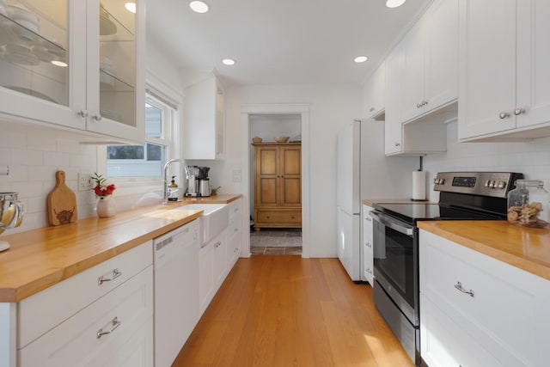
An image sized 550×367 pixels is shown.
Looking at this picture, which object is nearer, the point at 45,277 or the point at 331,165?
the point at 45,277

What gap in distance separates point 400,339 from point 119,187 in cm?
228

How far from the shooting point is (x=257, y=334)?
1841mm

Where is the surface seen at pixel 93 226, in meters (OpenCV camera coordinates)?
(-0.96, 0.23, 1.36)

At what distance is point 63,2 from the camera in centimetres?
107

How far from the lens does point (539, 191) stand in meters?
1.35

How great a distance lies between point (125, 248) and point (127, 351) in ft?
1.35

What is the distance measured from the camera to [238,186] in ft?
11.8

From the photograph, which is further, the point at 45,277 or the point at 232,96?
the point at 232,96

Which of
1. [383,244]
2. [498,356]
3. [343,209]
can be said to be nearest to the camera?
[498,356]

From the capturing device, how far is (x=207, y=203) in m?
2.62

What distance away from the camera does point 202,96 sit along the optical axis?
3.15 meters

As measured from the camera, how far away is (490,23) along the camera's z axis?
1270 millimetres

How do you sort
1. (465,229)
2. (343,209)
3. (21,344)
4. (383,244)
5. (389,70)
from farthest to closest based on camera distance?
(343,209), (389,70), (383,244), (465,229), (21,344)

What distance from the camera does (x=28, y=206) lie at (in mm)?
1251

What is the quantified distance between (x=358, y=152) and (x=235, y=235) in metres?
1.75

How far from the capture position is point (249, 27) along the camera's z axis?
2189 mm

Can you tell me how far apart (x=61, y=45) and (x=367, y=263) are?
271 centimetres

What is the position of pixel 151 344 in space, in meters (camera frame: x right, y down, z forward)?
(-0.58, 0.76, 1.23)

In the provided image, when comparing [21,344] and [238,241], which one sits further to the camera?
[238,241]

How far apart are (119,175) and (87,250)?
1.39 meters

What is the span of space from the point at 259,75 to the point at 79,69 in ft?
7.76

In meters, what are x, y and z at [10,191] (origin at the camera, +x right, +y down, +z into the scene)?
(-1.21, 0.04, 1.18)
